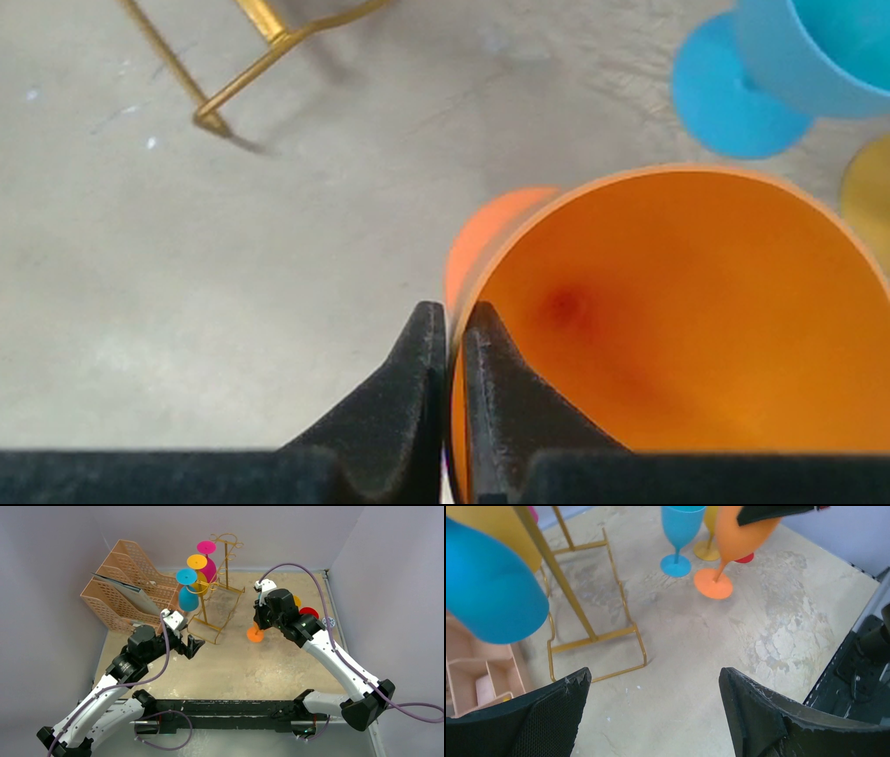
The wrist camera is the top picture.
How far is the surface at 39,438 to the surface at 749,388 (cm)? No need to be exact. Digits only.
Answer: 38
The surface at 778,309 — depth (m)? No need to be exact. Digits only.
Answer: 0.15
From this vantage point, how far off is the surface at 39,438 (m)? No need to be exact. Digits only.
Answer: 0.40
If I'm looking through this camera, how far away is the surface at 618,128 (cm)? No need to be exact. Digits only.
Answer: 38
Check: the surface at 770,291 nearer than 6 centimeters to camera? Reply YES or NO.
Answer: NO
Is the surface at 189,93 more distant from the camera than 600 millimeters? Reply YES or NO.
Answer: NO
